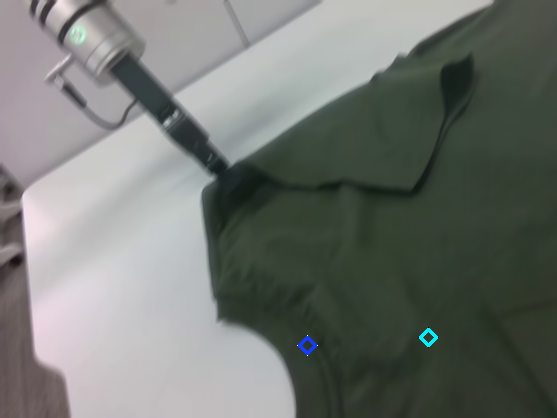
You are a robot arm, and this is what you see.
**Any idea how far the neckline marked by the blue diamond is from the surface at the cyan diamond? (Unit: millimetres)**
81

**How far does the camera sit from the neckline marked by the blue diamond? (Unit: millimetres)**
370

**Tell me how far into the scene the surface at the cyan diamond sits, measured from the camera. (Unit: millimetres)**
330

